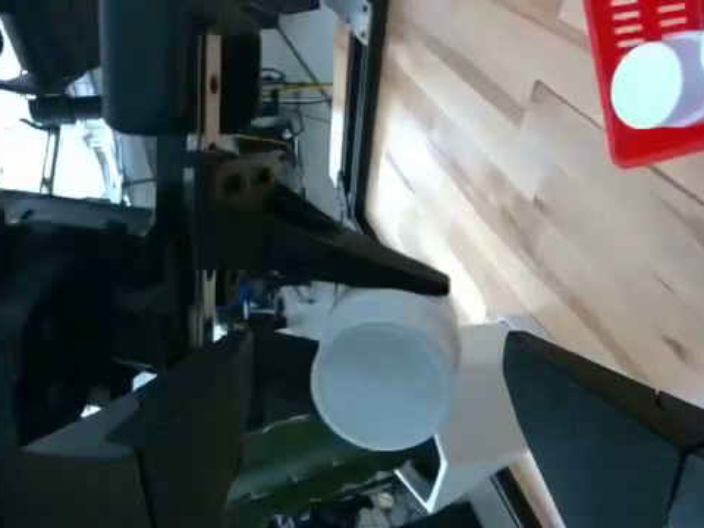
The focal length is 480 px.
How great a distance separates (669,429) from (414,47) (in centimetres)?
53.9

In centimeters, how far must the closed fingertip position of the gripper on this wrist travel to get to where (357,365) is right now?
1.0

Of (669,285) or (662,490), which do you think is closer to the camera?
(662,490)

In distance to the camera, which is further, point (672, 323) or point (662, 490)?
point (672, 323)

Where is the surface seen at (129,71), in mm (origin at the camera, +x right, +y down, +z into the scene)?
(-56, -49, 118)

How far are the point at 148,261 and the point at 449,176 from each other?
42.0 cm

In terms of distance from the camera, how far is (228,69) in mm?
154

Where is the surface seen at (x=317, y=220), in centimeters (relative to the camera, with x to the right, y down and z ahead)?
(-1.1, -1.4, 15.5)

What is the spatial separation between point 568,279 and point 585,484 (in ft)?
1.081

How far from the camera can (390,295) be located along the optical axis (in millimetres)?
127

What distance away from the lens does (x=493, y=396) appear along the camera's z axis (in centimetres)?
36.3

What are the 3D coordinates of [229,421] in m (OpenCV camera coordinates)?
(-0.023, 0.029, 0.086)

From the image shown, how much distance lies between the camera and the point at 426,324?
11.6cm

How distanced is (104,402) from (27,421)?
4.3 centimetres

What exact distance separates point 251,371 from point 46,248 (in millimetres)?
68

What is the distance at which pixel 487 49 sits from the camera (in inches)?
16.42

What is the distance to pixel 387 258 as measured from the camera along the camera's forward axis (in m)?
0.142

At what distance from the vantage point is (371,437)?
0.395ft

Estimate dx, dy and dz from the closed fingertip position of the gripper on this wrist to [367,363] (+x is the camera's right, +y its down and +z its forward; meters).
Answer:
(-0.003, 0.004, 0.007)

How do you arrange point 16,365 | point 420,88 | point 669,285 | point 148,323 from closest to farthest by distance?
point 16,365 < point 148,323 < point 669,285 < point 420,88

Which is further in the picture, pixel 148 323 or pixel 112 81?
pixel 148 323

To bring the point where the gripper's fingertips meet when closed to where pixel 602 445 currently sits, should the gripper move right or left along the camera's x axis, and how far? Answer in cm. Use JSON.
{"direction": "right", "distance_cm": 3.2}

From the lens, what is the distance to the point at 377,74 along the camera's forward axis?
0.630m

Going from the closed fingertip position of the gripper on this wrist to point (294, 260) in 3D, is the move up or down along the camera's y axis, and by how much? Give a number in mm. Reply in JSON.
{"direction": "up", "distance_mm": 21}

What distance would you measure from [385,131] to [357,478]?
1.489ft

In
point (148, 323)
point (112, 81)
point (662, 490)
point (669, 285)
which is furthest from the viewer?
point (669, 285)

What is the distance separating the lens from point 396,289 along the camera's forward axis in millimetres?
132
